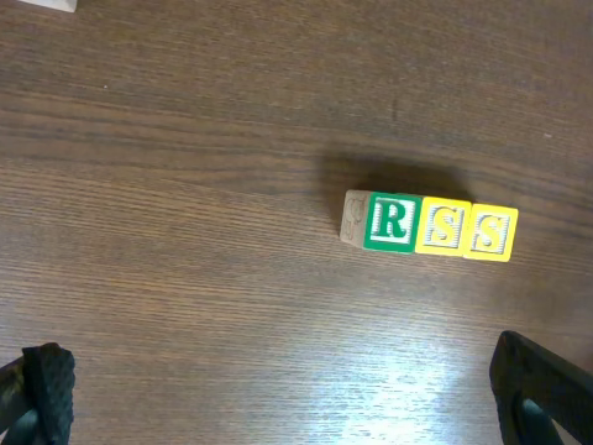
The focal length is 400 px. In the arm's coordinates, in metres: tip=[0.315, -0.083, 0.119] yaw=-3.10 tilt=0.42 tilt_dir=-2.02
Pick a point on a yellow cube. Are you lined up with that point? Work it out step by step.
Yellow cube: at (489, 230)
Where the gripper would land: (220, 262)
Error right in the image ≈ 0.145 m
Error up in the image ≈ 0.019 m
Image right, in the arm's axes = (cos(yaw), sin(yaw)) = (cos(-3.10), sin(-3.10)) = (-0.999, -0.042)
Image up, in the arm's axes = (-sin(yaw), cos(yaw)) = (0.042, -0.999)
Move = error right × image right + error up × image up = 0.145 × (-0.999, -0.042) + 0.019 × (0.042, -0.999) = (-0.144, -0.025) m
Target = tip + move = (0.315, -0.083) + (-0.144, -0.025) = (0.171, -0.108) m
Length of the move = √((-0.144)² + (-0.025)²) = 0.146 m
Lined up (within 0.02 m)? 0.146 ≥ 0.02, so no
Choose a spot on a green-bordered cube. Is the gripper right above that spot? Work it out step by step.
Green-bordered cube: at (381, 214)
Where the gripper would land: (220, 262)
Error right in the image ≈ 0.078 m
Error up in the image ≈ 0.028 m
Image right, in the arm's axes = (cos(yaw), sin(yaw)) = (cos(-3.10), sin(-3.10)) = (-0.999, -0.042)
Image up, in the arm's axes = (-sin(yaw), cos(yaw)) = (0.042, -0.999)
Move = error right × image right + error up × image up = 0.078 × (-0.999, -0.042) + 0.028 × (0.042, -0.999) = (-0.077, -0.031) m
Target = tip + move = (0.315, -0.083) + (-0.077, -0.031) = (0.238, -0.114) m
Length of the move = √((-0.077)² + (-0.031)²) = 0.083 m
Lined up (within 0.02 m)? 0.083 ≥ 0.02, so no
